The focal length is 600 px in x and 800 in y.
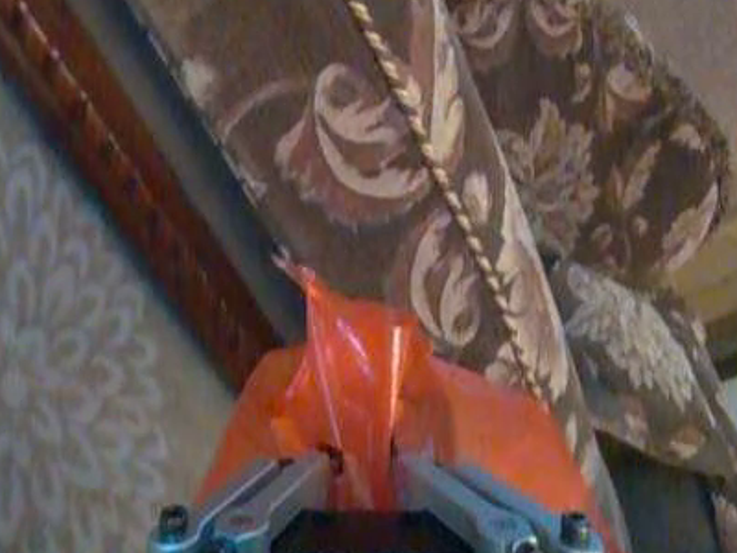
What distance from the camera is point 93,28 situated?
56.4cm

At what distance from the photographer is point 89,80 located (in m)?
0.580

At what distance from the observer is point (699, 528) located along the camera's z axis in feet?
3.813

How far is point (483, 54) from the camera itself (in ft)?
3.784

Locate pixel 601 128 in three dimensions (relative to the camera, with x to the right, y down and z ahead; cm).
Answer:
(48.7, -23.6, 129.0)

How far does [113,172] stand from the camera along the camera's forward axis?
0.628m

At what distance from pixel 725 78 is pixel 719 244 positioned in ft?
4.165

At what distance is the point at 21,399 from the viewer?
23.14 inches

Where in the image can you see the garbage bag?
[358,389]

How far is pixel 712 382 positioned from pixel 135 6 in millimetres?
1407

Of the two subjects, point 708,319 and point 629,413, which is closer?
point 629,413

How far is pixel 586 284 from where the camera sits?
1302mm

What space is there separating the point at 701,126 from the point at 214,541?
4.871 feet

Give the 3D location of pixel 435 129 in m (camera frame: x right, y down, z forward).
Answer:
(0.061, -0.103, 0.559)

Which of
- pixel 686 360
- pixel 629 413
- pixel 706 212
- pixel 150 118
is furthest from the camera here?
pixel 706 212

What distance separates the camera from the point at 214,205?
2.201 feet

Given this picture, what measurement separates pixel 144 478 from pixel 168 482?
39 millimetres

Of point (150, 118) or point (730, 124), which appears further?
point (730, 124)
